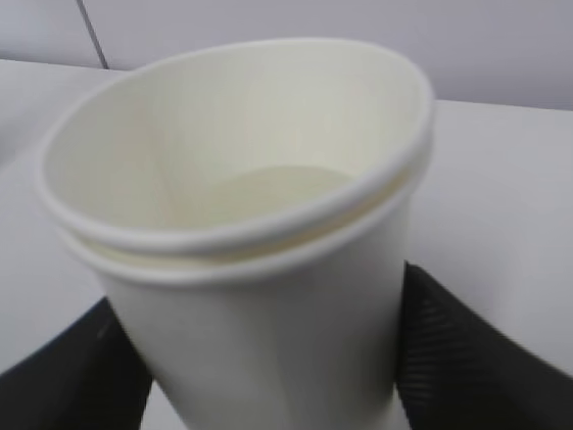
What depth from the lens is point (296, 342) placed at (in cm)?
8.1

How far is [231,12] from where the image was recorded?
0.339 metres

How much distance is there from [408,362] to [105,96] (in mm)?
85

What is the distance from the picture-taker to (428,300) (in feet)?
0.325

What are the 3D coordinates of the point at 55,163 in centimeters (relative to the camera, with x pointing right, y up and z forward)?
(-4.2, 0.9, 9.0)

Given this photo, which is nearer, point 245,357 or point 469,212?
point 245,357

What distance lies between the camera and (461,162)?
24.4cm

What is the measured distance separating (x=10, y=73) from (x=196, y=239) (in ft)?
1.605

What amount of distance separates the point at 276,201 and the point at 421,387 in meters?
0.055

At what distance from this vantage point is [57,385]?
73 mm

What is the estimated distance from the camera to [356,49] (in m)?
0.104

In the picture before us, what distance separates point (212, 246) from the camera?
65 millimetres

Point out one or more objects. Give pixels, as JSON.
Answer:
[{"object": "cup", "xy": [247, 222]}]

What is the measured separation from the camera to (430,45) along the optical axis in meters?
0.291

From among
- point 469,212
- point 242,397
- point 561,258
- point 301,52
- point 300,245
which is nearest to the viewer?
point 300,245

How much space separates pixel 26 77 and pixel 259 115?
410 millimetres

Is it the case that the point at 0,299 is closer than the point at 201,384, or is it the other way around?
the point at 201,384

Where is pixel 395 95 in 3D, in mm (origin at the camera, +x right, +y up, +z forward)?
(22, 24, 98)
